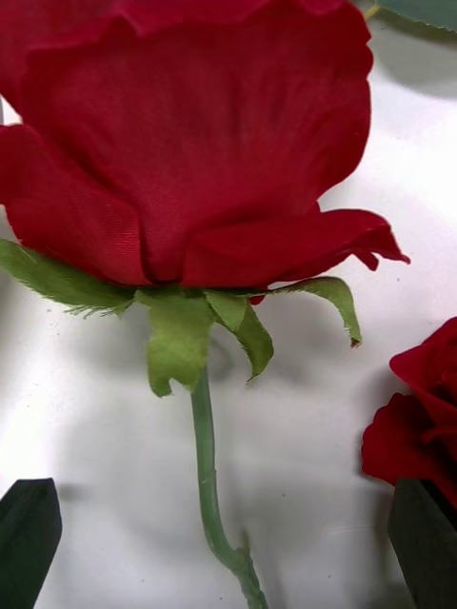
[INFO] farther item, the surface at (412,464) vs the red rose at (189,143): The surface at (412,464).
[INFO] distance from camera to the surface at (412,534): 9cm.
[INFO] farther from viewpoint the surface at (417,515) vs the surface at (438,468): The surface at (438,468).
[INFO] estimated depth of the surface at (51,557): 10cm.
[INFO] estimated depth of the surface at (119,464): 12cm.
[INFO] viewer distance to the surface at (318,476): 12cm.
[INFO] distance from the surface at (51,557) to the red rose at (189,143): 11cm.
